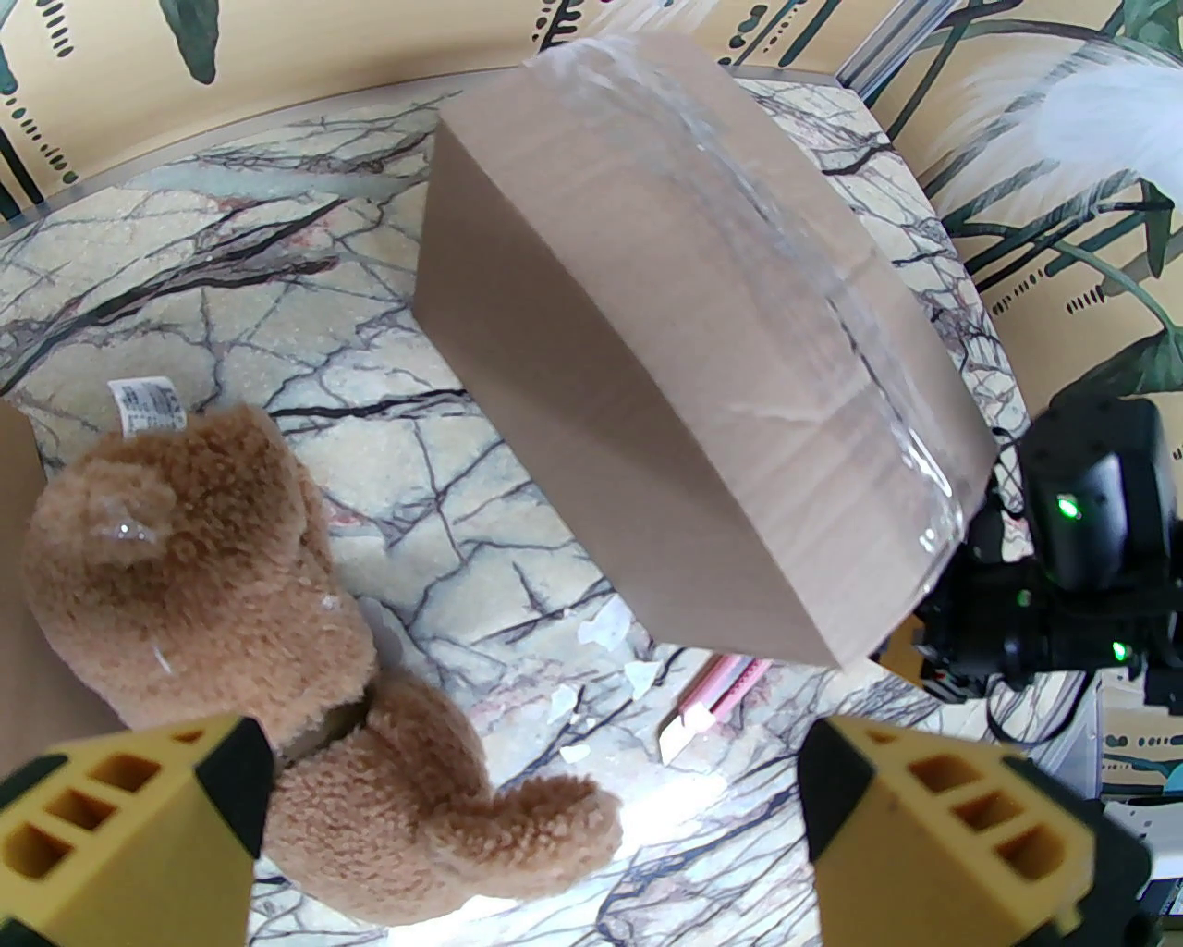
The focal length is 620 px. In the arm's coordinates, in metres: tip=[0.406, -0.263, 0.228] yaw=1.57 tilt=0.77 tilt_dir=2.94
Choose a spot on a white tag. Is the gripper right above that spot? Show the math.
White tag: pixel (150, 406)
Going straight down, the gripper lands at: (422, 664)
Offset right in the image ≈ -0.103 m
Offset up in the image ≈ 0.083 m
Image right, in the arm's axes = (cos(yaw), sin(yaw)) = (cos(1.57), sin(1.57)) = (0.001, 1.000)
Image up, in the arm's axes = (-sin(yaw), cos(yaw)) = (-1.000, 0.001)
Move = offset right × image right + offset up × image up = -0.103 × (0.001, 1.000) + 0.083 × (-1.000, 0.001) = (-0.083, -0.103) m
Target = tip + move = (0.406, -0.263) + (-0.083, -0.103) = (0.323, -0.366) m
Length of the move = √((-0.083)² + (-0.103)²) = 0.132 m
Lined up (within 0.02 m)? 0.132 ≥ 0.02, so no
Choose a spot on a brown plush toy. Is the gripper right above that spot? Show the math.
Brown plush toy: pixel (182, 584)
Going straight down, the gripper lands at: (422, 664)
Offset right in the image ≈ -0.081 m
Offset up in the image ≈ 0.026 m
Image right, in the arm's axes = (cos(yaw), sin(yaw)) = (cos(1.57), sin(1.57)) = (0.001, 1.000)
Image up, in the arm's axes = (-sin(yaw), cos(yaw)) = (-1.000, 0.001)
Move = offset right × image right + offset up × image up = -0.081 × (0.001, 1.000) + 0.026 × (-1.000, 0.001) = (-0.026, -0.081) m
Target = tip + move = (0.406, -0.263) + (-0.026, -0.081) = (0.380, -0.344) m
Length of the move = √((-0.026)² + (-0.081)²) = 0.085 m
Lined up (within 0.02 m)? 0.085 ≥ 0.02, so no
